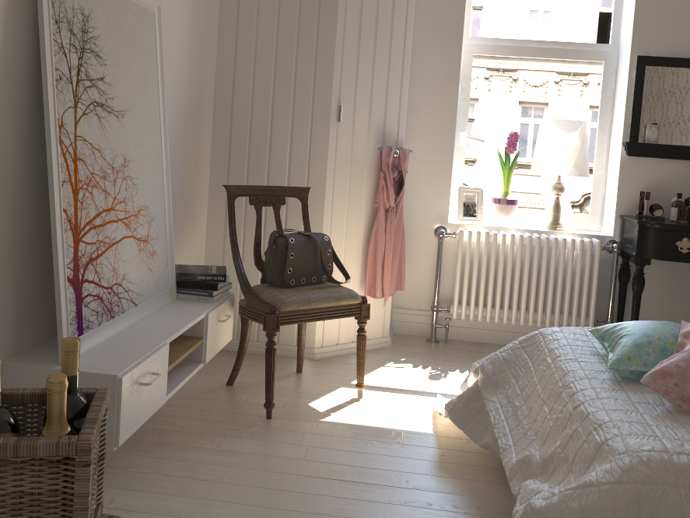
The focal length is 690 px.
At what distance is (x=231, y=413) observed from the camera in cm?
283

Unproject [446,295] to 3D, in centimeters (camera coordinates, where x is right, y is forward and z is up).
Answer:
(61, 413, -21)

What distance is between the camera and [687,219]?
3749mm

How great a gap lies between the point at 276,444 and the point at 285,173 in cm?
143

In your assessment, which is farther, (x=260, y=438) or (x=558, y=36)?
(x=558, y=36)

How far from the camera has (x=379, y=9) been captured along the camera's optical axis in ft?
11.4

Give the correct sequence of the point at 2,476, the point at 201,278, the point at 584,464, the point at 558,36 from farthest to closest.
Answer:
1. the point at 558,36
2. the point at 201,278
3. the point at 584,464
4. the point at 2,476

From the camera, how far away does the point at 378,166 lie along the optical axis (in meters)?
3.66

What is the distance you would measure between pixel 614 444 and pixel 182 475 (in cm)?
139

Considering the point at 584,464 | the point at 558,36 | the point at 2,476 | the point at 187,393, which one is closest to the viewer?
the point at 2,476

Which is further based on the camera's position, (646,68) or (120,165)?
(646,68)

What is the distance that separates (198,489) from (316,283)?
1075 mm

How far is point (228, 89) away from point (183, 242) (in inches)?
32.4

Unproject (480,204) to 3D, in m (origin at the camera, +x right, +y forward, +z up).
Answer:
(0.81, 4.11, 0.33)

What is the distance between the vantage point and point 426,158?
13.2 feet

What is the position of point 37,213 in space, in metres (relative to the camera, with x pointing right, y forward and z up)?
(-0.89, 1.98, 0.13)

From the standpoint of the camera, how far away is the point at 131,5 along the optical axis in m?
2.34

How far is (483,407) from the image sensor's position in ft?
8.37

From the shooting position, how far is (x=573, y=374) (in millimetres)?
2009

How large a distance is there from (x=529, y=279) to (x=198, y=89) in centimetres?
216

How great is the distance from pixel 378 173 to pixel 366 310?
93 centimetres

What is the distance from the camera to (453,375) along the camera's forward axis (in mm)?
3503

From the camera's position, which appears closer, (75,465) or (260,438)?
(75,465)
